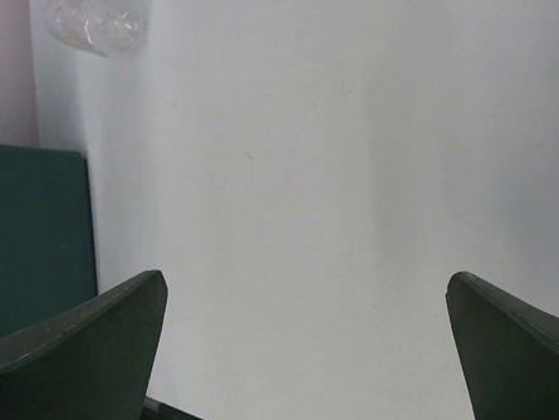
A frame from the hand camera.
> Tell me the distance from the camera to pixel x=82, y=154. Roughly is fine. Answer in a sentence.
Seen from the camera, pixel x=82, y=154 lies at a depth of 0.67 m.
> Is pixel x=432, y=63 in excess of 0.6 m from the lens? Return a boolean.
False
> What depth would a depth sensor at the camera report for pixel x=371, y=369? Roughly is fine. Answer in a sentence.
The depth of pixel x=371, y=369 is 0.34 m.
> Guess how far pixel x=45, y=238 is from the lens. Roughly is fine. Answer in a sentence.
Along the camera's viewing axis, pixel x=45, y=238 is 0.61 m out.
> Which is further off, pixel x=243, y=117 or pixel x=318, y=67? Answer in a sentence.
In this photo, of pixel x=243, y=117 and pixel x=318, y=67, the more distant one is pixel x=243, y=117.
